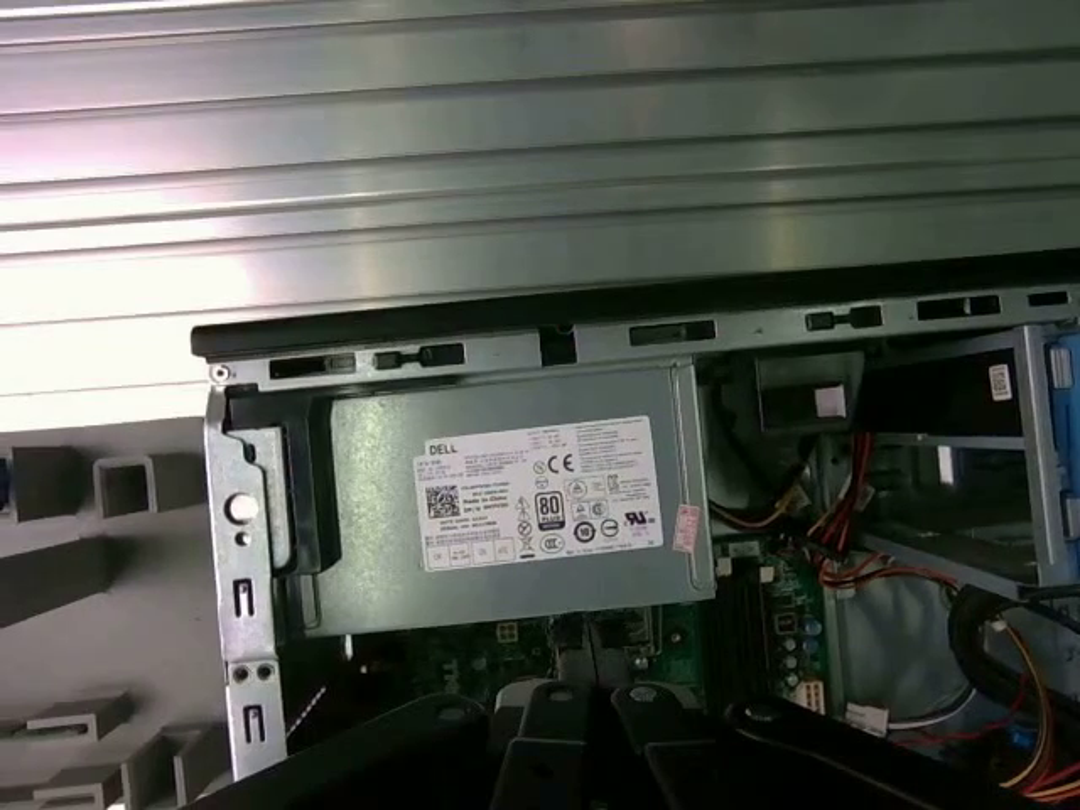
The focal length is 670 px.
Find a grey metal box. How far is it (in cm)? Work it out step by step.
Position in the image: (380, 589)
Edge pixels: (340, 513), (703, 478)
Apparent size = √((703 − 340)² + (513 − 478)²) = 365 px
Physical size ≈ 11.6 cm
Distance = focal length × physical size / apparent size = 670 × 11.6 / 365 = 21.3 cm
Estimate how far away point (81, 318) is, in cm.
36.9
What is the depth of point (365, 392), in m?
0.211
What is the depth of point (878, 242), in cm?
37.3
